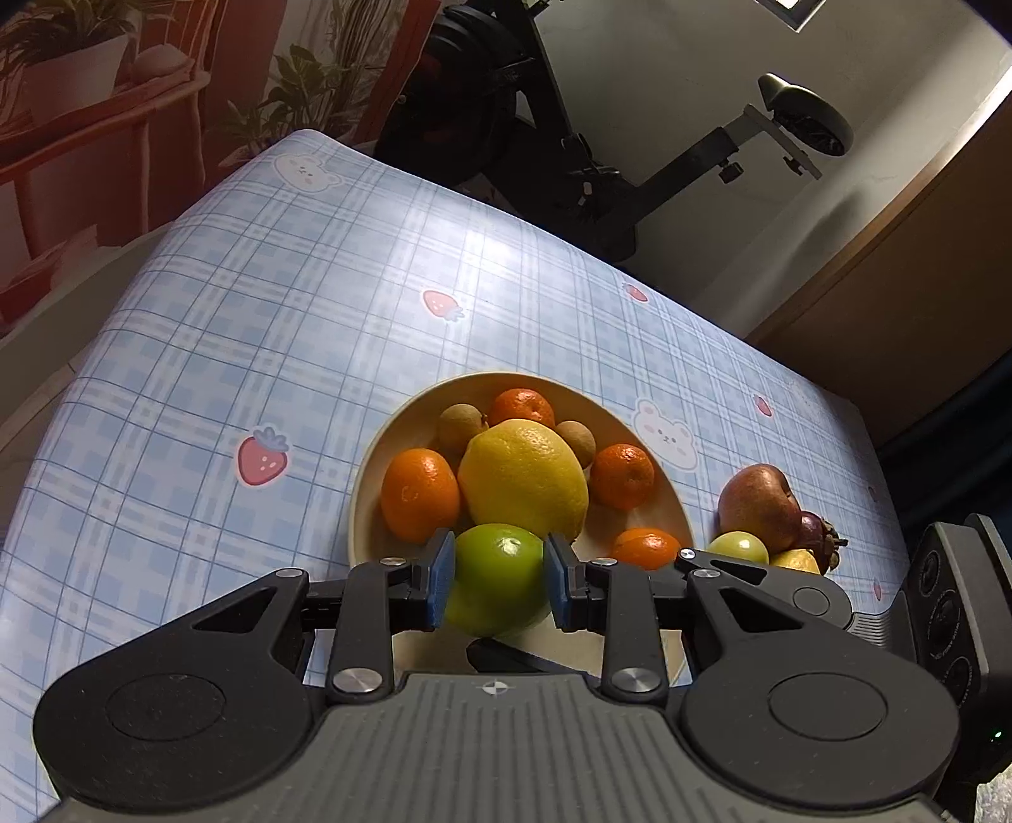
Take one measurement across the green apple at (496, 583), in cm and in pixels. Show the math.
Physical span: about 3.8 cm
Edge pixels: (496, 523), (496, 635)
Apparent span = 635 - 523 = 112 px
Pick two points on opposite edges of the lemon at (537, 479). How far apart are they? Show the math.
Physical span: about 5.7 cm
Edge pixels: (461, 462), (587, 491)
Apparent span = sqrt((587 - 461)^2 + (491 - 462)^2) = 129 px
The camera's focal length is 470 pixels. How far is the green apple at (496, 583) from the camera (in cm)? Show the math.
Depth = focal length * physical span / apparent span = 470 * 3.8 / 112 = 15.9 cm
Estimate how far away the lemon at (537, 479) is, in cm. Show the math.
Depth = focal length * physical span / apparent span = 470 * 5.7 / 129 = 20.8 cm
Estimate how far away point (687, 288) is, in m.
1.26
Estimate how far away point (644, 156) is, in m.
1.07
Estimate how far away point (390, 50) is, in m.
0.67
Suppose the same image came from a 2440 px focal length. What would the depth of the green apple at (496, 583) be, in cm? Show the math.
Depth = focal length * physical span / apparent span = 2440 * 3.8 / 112 = 82.8 cm
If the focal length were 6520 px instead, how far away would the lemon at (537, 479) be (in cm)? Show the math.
Depth = focal length * physical span / apparent span = 6520 * 5.7 / 129 = 288.1 cm
